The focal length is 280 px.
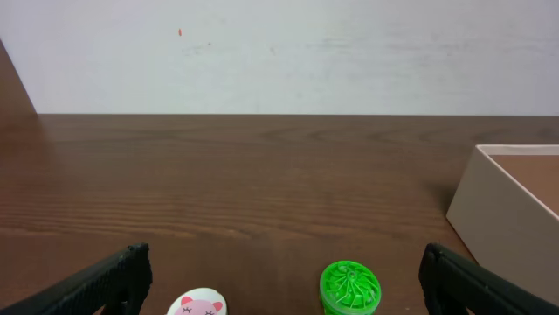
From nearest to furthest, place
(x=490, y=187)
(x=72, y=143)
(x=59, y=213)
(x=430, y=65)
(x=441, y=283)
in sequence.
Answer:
(x=441, y=283) < (x=490, y=187) < (x=59, y=213) < (x=72, y=143) < (x=430, y=65)

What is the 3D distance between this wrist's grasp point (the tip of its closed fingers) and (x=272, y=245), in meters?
0.225

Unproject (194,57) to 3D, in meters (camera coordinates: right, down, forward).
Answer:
(-0.169, -0.195, 0.546)

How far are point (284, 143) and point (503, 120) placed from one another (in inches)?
18.64

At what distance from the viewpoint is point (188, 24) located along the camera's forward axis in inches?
20.30

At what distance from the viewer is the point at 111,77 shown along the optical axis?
0.569 meters

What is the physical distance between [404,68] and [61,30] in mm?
657

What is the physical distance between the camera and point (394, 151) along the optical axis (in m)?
0.480

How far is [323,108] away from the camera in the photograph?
59.7cm

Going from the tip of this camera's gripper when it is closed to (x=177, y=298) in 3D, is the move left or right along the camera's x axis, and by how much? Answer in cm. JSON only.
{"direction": "left", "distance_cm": 9.4}

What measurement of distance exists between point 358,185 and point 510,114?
45.3 cm

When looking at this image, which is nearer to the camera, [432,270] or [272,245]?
[432,270]

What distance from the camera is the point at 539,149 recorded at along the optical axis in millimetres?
297

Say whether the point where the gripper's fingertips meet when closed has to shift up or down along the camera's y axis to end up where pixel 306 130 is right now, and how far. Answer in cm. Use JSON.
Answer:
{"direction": "up", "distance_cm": 8.6}

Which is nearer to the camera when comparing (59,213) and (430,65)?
(59,213)

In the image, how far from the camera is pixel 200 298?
0.247 metres

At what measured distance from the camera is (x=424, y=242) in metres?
0.315

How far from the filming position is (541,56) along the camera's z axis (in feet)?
1.778

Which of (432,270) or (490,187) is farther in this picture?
(490,187)

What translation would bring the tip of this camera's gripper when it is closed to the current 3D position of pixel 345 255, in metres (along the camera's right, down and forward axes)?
(0.068, 0.069, 0.205)

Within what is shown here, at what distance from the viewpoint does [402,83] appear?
568 millimetres

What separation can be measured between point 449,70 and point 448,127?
0.111 meters

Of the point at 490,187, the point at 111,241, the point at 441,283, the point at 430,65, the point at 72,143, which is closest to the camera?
the point at 441,283

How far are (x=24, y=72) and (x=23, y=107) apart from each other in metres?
0.074

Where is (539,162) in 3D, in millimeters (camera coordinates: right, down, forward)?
(280, 4, 305)

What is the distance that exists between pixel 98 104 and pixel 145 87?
0.117 m

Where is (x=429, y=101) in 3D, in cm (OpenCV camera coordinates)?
(30.7, -11.9, 58.7)
